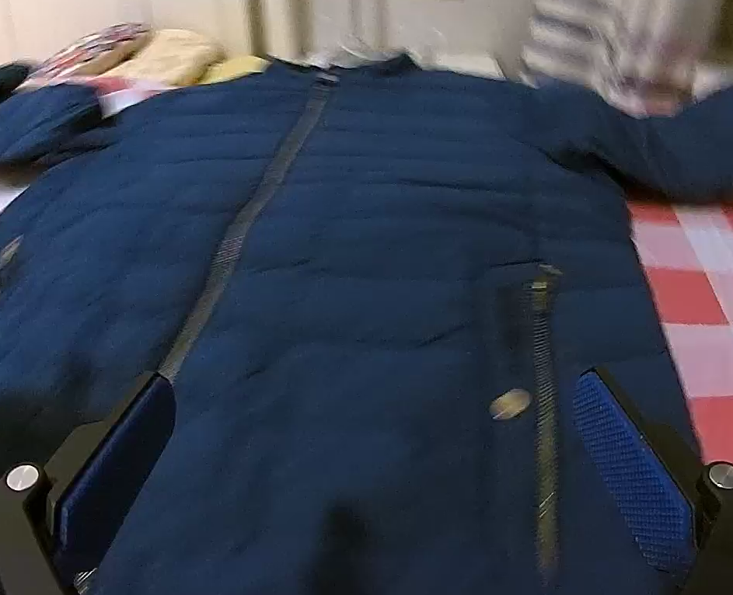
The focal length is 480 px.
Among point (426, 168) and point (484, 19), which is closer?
point (426, 168)

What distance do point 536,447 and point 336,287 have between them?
13.6 cm

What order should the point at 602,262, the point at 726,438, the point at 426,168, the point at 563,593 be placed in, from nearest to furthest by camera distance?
the point at 563,593
the point at 726,438
the point at 602,262
the point at 426,168

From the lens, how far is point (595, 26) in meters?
0.746

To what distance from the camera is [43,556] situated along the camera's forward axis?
51mm

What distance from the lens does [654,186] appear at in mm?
337

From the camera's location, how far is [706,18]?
41.3cm

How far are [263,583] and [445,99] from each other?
45.7 cm

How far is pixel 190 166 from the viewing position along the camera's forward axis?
0.393m

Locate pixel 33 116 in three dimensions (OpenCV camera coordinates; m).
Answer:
(-0.401, -0.203, 0.442)

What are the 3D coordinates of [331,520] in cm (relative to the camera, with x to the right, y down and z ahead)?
(-1.3, 8.6, 17.0)

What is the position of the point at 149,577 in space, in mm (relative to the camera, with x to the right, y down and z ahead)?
(-83, 110, 149)

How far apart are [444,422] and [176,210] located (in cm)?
24.9

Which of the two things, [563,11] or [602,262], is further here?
[563,11]

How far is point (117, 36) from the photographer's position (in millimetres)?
944

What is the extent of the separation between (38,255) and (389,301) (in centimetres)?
27.0

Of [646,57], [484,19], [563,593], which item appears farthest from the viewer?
[484,19]

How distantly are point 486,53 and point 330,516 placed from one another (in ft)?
4.110

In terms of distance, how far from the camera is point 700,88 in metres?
0.466

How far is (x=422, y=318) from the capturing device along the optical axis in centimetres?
24.7

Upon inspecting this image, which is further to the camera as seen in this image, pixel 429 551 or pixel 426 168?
pixel 426 168

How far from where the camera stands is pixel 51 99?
0.459m

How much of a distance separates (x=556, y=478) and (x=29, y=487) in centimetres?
18.2
